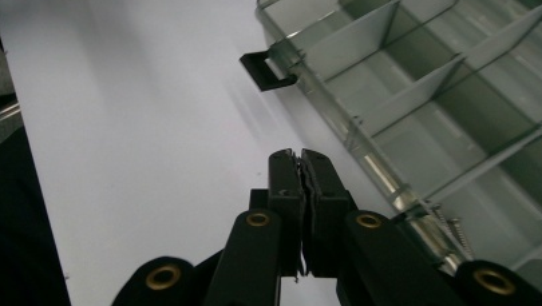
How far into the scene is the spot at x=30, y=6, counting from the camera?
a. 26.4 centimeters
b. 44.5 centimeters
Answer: a. 26.4 centimeters
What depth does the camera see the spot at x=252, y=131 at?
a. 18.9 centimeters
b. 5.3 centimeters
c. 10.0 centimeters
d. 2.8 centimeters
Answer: a. 18.9 centimeters
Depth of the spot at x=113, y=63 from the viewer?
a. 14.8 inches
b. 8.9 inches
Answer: b. 8.9 inches
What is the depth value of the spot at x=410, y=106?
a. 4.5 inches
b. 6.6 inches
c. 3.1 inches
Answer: b. 6.6 inches
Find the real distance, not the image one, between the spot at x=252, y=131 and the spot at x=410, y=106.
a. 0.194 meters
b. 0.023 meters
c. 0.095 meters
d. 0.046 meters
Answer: c. 0.095 meters
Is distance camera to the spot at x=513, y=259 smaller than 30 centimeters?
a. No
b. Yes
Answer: b. Yes
